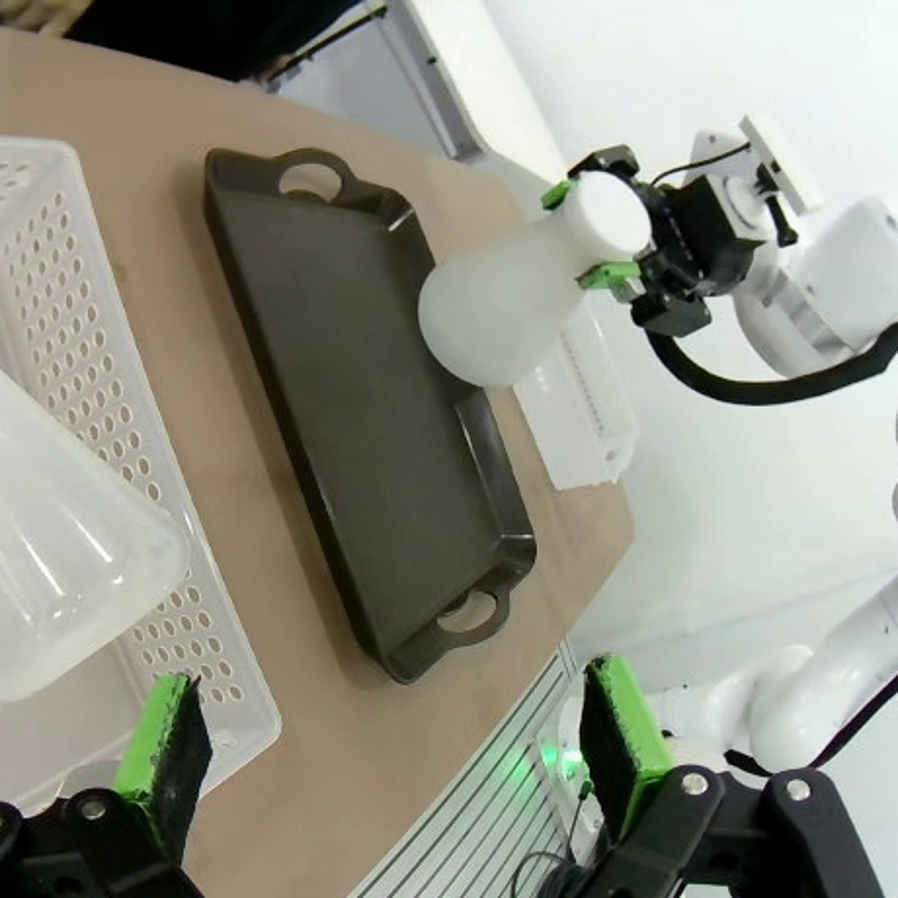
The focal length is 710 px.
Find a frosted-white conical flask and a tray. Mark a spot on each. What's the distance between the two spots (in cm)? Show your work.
Frosted-white conical flask: at (51, 555), depth ≈ 23.4 cm
Tray: at (395, 444), depth ≈ 56.2 cm
Gap across the image ≈ 14.5 cm
Depth gap = 56.2 - 23.4 = 32.8 cm
Total distance = √(gap across the image² + depth gap²) = √(14.5² + 32.8²) = 35.9 cm
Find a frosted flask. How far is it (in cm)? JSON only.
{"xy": [494, 303], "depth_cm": 44.3}
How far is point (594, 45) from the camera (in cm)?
141.2
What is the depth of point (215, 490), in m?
0.405
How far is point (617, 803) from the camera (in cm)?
11.4
